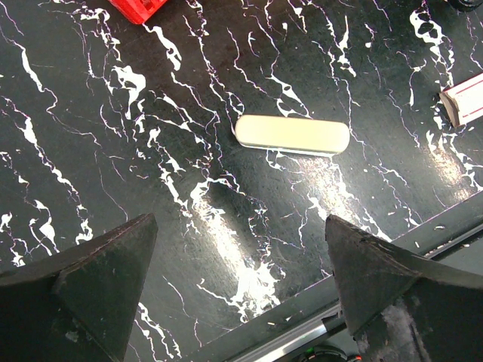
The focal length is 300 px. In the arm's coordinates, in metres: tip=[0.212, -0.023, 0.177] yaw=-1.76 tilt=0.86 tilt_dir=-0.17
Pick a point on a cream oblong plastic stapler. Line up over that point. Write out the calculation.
Cream oblong plastic stapler: pixel (306, 136)
Going straight down, the gripper lands at: (244, 201)
Error right in the image ≈ 0.055 m
Error up in the image ≈ 0.063 m
Image right, in the arm's axes = (cos(yaw), sin(yaw)) = (cos(-1.76), sin(-1.76)) = (-0.188, -0.982)
Image up, in the arm's axes = (-sin(yaw), cos(yaw)) = (0.982, -0.188)
Move = error right * image right + error up * image up = 0.055 * (-0.188, -0.982) + 0.063 * (0.982, -0.188) = (0.052, -0.066) m
Target = tip + move = (0.212, -0.023) + (0.052, -0.066) = (0.264, -0.089) m
Length of the move = sqrt(0.052^2 + (-0.066)^2) = 0.084 m
Already lined up (within 0.02 m)? 0.084 >= 0.02, so no
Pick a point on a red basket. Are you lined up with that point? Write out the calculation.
Red basket: pixel (134, 14)
Going straight down, the gripper lands at: (244, 201)
Error right in the image ≈ -0.107 m
Error up in the image ≈ 0.179 m
Image right, in the arm's axes = (cos(yaw), sin(yaw)) = (cos(-1.76), sin(-1.76)) = (-0.188, -0.982)
Image up, in the arm's axes = (-sin(yaw), cos(yaw)) = (0.982, -0.188)
Move = error right * image right + error up * image up = -0.107 * (-0.188, -0.982) + 0.179 * (0.982, -0.188) = (0.196, 0.071) m
Target = tip + move = (0.212, -0.023) + (0.196, 0.071) = (0.408, 0.048) m
Length of the move = sqrt(0.196^2 + 0.071^2) = 0.208 m
Lined up (within 0.02 m)? 0.208 >= 0.02, so no
